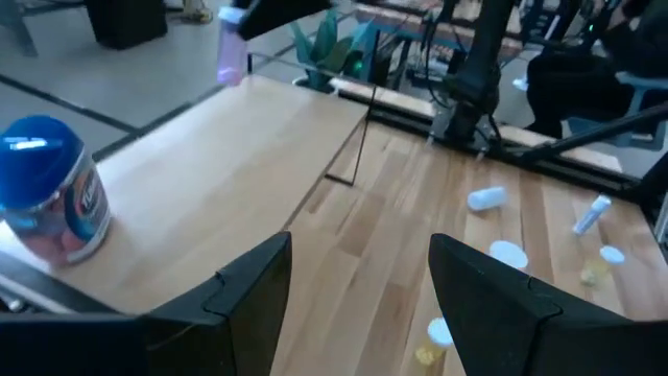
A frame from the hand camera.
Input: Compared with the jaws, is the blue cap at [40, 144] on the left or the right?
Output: left
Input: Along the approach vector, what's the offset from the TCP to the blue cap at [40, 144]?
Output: 0.101m
